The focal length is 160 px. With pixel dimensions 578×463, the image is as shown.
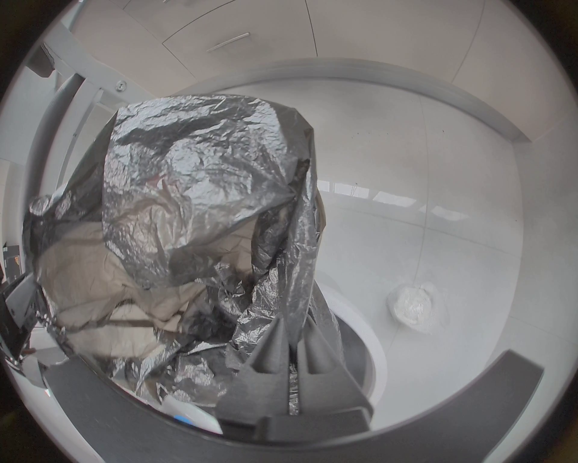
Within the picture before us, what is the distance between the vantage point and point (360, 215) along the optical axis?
34.1 centimetres

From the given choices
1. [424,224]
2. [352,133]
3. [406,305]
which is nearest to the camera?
[406,305]

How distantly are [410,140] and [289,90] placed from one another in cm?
41.2

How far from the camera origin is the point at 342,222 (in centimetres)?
35.1

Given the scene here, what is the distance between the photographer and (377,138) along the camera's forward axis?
33.9 cm

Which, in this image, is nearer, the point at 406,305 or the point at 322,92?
the point at 406,305

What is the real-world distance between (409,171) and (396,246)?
0.622 ft

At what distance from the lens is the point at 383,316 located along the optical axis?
30.9 centimetres

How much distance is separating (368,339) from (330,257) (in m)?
0.253

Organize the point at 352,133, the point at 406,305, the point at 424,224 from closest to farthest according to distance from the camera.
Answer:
the point at 406,305
the point at 424,224
the point at 352,133

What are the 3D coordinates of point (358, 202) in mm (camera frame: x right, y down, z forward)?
(163, -69, 344)

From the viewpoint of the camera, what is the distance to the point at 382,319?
0.308 m

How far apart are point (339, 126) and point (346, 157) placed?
10.3 cm

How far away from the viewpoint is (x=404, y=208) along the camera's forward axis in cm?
31.4

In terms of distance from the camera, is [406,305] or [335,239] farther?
[335,239]

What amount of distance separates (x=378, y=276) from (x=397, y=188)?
213 millimetres

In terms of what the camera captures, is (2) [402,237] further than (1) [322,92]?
No

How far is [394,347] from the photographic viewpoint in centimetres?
28.9

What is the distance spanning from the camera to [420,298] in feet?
0.758

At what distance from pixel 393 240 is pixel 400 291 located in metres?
0.116

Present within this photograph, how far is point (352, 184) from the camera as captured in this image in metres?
0.350

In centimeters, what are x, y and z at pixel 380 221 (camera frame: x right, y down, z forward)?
(21.2, -2.5, 32.8)

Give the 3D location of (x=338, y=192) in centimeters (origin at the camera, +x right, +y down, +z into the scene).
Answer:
(11.9, -9.5, 35.7)
